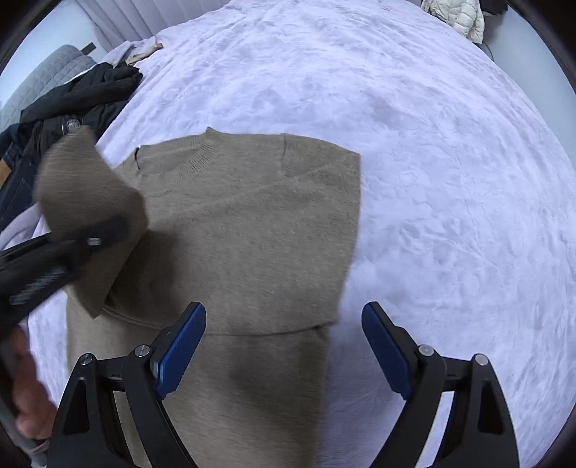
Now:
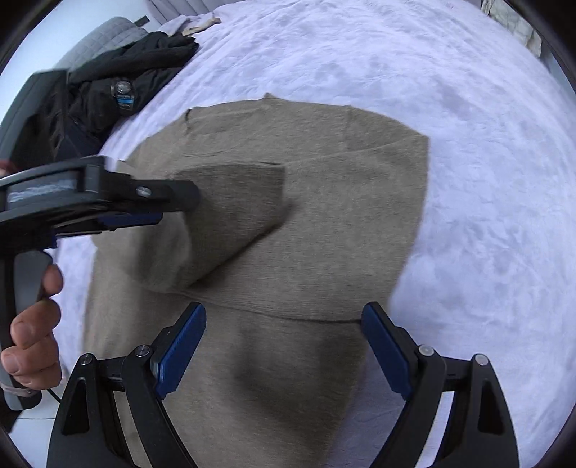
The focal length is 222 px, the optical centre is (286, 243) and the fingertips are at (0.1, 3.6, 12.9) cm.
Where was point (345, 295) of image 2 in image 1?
[299, 308]
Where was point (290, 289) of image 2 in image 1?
[251, 310]
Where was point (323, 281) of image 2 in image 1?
[278, 299]
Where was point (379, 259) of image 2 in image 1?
[324, 272]
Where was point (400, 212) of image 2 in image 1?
[338, 229]
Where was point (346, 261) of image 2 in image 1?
[295, 278]
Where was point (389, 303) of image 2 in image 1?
[339, 308]
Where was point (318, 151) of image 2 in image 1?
[259, 181]
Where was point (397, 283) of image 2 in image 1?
[342, 290]
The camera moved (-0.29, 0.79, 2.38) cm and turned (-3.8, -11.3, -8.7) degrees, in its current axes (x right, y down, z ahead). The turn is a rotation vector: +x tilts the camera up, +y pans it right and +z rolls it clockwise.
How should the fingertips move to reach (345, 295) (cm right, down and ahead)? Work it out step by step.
In image 1: (299, 308)
Lens distortion: too large to triangulate
Estimated depth ≈ 14.6 cm
Right of the camera ≈ 4.1 cm
Down from the camera ≈ 3.5 cm
From the fingertips = (right, down, depth) − fingertips = (4.1, 3.5, 14.6) − (0.1, 3.6, 12.9) = (4.0, -0.1, 1.7) cm
If I closed now, would that point be between the fingertips? no
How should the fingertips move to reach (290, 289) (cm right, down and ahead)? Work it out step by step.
In image 1: (251, 310)
Lens distortion: small
Corrected for the turn = (251, 310) rotated by (3.8, 11.3, 8.7) degrees = (287, 291)
Shift in x = 287 − 290 = -3 px, too small to triangulate
Estimated depth ≈ 15.9 cm
Right of the camera = (x − centre x) × depth ÷ focal length = (290 − 286) × 15.9 ÷ 222 = 0.3 cm
Down from the camera = (y − centre y) × depth ÷ focal length = (289 − 243) × 15.9 ÷ 222 = 3.3 cm
From the fingertips = (right, down, depth) − fingertips = (0.3, 3.3, 15.9) − (0.1, 3.6, 12.9) = (0.2, -0.3, 3.0) cm
If I closed now, would that point be between the fingertips? no
